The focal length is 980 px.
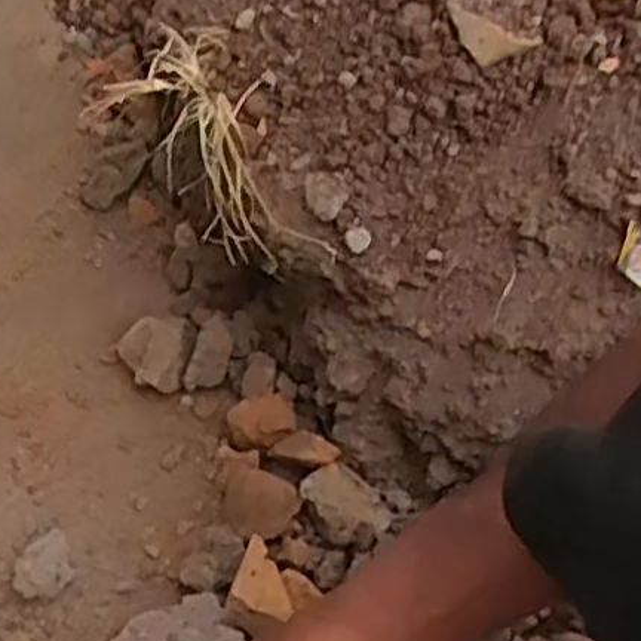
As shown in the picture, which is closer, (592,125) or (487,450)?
(592,125)

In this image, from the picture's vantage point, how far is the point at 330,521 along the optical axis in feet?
2.441

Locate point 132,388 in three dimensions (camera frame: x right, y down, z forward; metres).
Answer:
(-0.163, 0.059, 0.842)

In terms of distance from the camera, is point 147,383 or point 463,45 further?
point 147,383

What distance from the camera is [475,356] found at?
26.90 inches

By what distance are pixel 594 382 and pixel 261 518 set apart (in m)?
0.365

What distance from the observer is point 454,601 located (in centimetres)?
45.4

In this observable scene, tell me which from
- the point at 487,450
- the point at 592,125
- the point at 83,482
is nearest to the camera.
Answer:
the point at 592,125

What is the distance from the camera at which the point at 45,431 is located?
823mm

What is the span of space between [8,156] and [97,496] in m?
0.391

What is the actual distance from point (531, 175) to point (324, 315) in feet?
0.608

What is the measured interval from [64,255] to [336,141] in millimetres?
346

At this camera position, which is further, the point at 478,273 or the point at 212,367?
the point at 212,367

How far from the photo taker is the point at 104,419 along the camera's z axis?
0.829 meters

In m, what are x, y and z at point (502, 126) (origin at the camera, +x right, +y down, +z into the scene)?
(0.118, -0.126, 0.645)

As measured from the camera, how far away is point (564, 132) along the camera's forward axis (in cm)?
63.5

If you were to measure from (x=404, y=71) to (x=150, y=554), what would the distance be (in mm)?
417

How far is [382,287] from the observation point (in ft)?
2.232

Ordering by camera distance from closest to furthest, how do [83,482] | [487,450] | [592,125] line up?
1. [592,125]
2. [487,450]
3. [83,482]

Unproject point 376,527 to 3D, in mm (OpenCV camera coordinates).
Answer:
(41, 154, 736)

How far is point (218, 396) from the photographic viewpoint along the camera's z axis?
2.685ft

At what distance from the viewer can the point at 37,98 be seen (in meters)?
1.024

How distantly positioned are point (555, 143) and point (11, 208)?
21.57 inches
